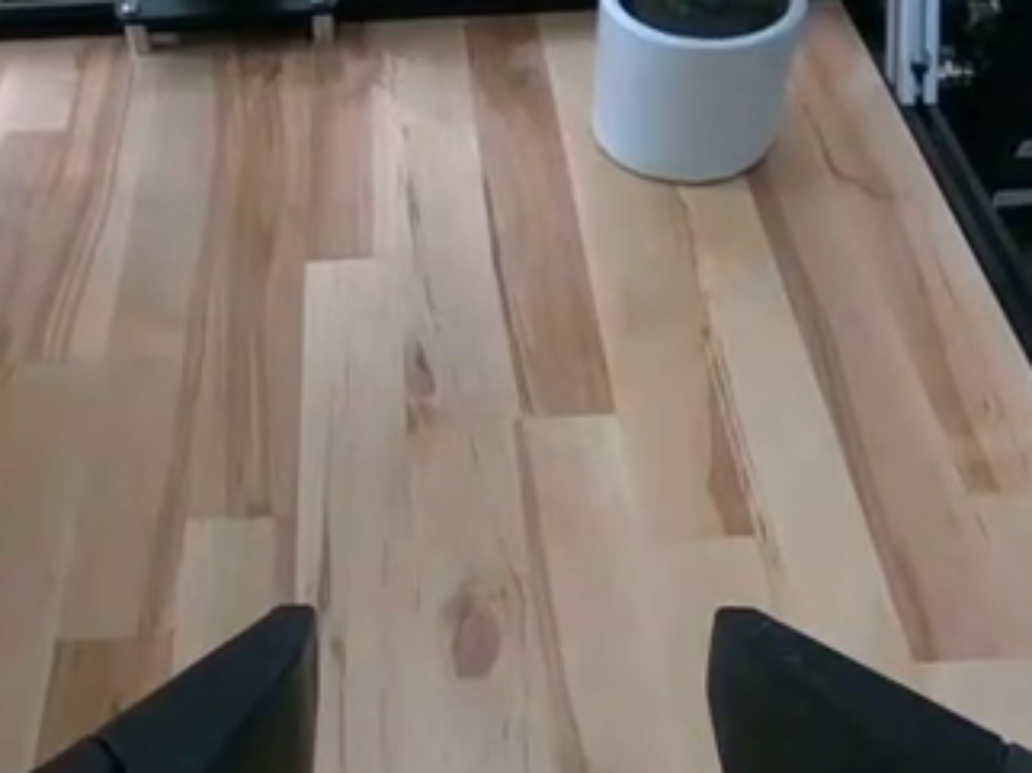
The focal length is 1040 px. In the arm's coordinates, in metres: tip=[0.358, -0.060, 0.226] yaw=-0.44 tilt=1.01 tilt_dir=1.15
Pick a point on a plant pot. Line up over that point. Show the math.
Plant pot: pixel (697, 68)
Spot straight below the gripper: below the image
Error right in the image ≈ 0.099 m
Error up in the image ≈ 0.383 m
Image right, in the arm's axes = (cos(yaw), sin(yaw)) = (cos(-0.44), sin(-0.44)) = (0.905, -0.426)
Image up, in the arm's axes = (-sin(yaw), cos(yaw)) = (0.426, 0.905)
Move = error right × image right + error up × image up = 0.099 × (0.905, -0.426) + 0.383 × (0.426, 0.905) = (0.253, 0.304) m
Target = tip + move = (0.358, -0.060) + (0.253, 0.304) = (0.611, 0.244) m
Distance to move = √(0.253² + 0.304²) = 0.396 m
Lined up before the move (within 0.02 m)? 0.396 ≥ 0.02, so no
